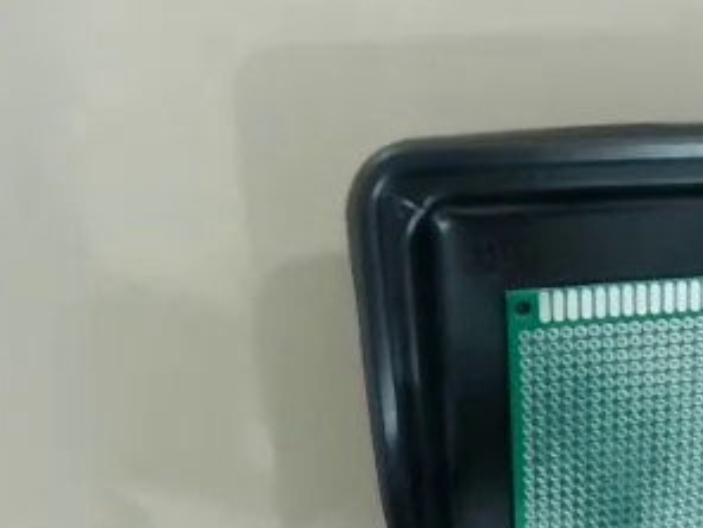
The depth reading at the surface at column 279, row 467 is 15.5 centimetres.
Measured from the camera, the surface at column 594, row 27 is 13.7 centimetres away.
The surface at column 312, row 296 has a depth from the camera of 14.8 centimetres.
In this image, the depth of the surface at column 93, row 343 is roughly 15.2 centimetres.
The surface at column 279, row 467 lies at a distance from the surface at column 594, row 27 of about 9.7 centimetres.
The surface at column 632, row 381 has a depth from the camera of 14.8 centimetres.
